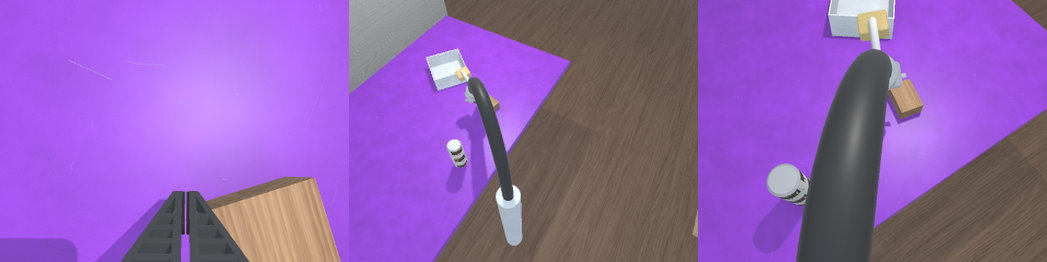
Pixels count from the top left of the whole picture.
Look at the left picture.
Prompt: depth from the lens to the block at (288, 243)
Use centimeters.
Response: around 15 centimeters

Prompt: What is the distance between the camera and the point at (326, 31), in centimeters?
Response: around 21 centimeters

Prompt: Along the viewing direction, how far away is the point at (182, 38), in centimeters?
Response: around 20 centimeters

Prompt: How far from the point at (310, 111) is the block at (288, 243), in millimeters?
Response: around 83 millimeters

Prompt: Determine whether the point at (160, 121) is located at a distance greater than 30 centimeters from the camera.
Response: no

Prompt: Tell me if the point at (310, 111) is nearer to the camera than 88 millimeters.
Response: no

